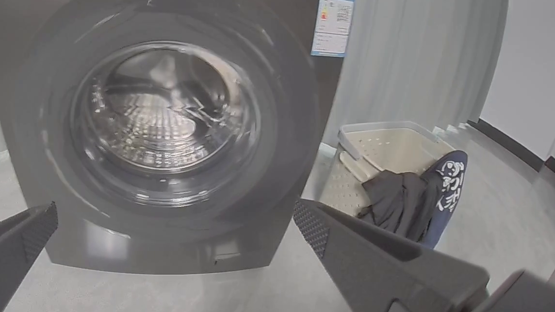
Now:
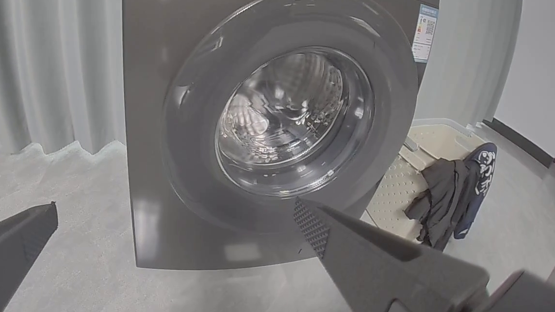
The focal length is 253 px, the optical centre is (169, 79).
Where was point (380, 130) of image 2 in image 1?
[270, 134]
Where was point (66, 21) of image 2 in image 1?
hidden
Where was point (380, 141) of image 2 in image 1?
[275, 151]
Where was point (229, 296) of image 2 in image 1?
[136, 302]
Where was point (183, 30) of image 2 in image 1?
[25, 32]
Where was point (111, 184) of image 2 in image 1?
hidden
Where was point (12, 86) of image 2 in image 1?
out of view
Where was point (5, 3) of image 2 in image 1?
out of view
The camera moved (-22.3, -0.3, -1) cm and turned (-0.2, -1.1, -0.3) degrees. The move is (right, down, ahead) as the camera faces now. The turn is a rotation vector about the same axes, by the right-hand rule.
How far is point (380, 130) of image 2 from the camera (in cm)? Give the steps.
In image 1: (270, 134)
Lens distortion: too large to triangulate
Depth by eye ≈ 37.8 cm
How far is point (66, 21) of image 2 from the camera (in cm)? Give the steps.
In image 1: hidden, so can't triangulate
Depth by eye ≈ 85.5 cm
